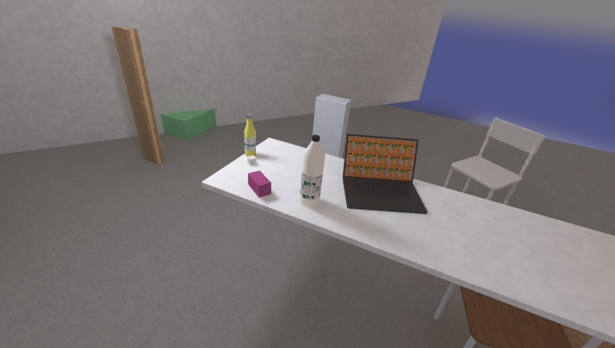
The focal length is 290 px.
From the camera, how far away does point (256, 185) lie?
1278mm

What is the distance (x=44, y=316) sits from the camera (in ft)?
5.44

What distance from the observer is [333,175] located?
1.50 meters

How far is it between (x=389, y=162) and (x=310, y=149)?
504 mm

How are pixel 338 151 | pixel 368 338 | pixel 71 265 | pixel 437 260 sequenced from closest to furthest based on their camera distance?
pixel 437 260
pixel 368 338
pixel 71 265
pixel 338 151

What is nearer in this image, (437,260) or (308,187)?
(437,260)

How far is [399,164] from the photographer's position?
145.8 centimetres

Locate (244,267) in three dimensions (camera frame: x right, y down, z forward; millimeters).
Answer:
(-443, 655, 2053)

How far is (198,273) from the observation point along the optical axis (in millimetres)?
1983

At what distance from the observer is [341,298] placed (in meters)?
1.91

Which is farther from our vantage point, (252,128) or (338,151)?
(338,151)

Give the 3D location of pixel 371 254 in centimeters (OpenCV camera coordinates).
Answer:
(49.2, 61.5, 225.8)

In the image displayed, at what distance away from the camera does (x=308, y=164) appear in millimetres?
1158

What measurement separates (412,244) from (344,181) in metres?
0.45

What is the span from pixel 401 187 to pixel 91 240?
2205 mm

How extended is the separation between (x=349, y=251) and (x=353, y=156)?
1.07 m

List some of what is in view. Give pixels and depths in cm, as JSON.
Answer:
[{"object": "laptop", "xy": [381, 174], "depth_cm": 146.5}, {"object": "box", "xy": [259, 183], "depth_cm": 127.1}, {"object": "bottle", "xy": [249, 137], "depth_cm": 152.8}]

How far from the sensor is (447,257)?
3.517 ft
